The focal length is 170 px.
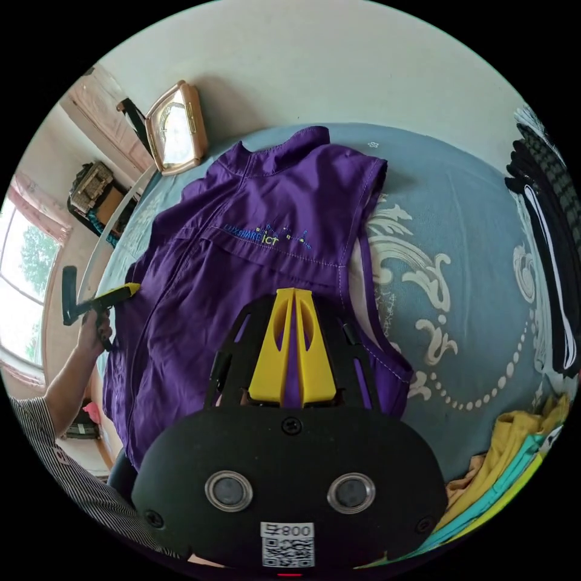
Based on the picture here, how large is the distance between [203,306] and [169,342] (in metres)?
0.095

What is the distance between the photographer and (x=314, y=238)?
244 millimetres

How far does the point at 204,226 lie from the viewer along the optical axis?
323 mm

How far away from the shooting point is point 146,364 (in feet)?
0.791

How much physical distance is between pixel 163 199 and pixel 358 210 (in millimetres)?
787

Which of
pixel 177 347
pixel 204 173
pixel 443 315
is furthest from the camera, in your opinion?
pixel 204 173

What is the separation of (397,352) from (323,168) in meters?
0.312

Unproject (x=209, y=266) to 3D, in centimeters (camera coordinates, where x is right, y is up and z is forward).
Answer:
(-14.3, 4.9, 26.6)

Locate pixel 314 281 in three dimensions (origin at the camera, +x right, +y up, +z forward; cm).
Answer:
(2.8, 2.0, 23.2)

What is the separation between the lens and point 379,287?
0.209 metres

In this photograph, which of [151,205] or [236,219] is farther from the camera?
[151,205]

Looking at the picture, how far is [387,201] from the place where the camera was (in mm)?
238

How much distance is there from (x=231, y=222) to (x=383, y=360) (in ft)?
1.049

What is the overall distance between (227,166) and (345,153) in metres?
0.316

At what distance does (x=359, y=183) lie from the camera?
0.236 m

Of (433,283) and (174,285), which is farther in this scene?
(174,285)

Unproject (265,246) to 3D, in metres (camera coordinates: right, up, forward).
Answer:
(-0.045, 0.078, 0.260)

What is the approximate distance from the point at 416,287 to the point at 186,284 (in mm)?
361

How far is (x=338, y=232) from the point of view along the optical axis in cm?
23.9

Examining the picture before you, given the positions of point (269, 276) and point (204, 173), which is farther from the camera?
point (204, 173)

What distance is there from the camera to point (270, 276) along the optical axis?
0.252 meters

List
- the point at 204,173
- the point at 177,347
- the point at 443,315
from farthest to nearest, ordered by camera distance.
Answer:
the point at 204,173
the point at 177,347
the point at 443,315

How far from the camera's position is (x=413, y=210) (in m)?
0.221
